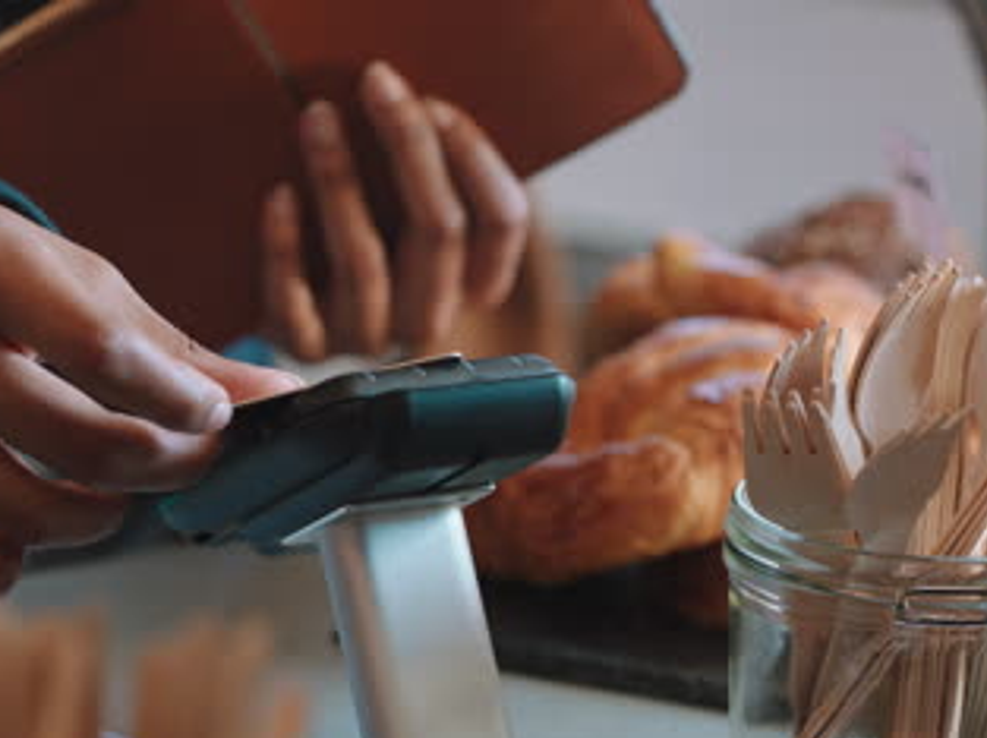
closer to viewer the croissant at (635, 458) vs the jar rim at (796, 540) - the jar rim
